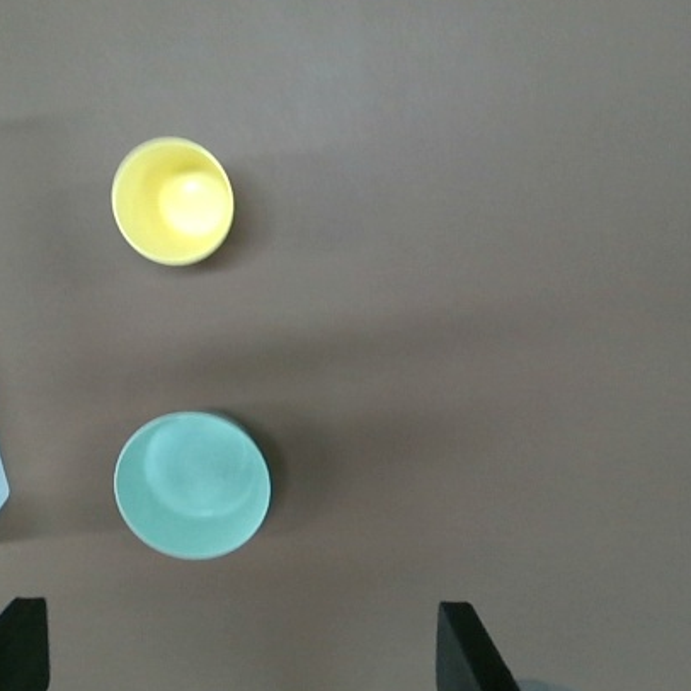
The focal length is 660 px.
Query: narrower than 200 mm, the bowl? Answer yes or no.
Result: yes
Query: How far away from the viewer does the bowl sit in millimetres? Number only.
Result: 549
Query: What depth would a depth sensor at the camera report for the cup in millimetres? Number only.
Result: 488
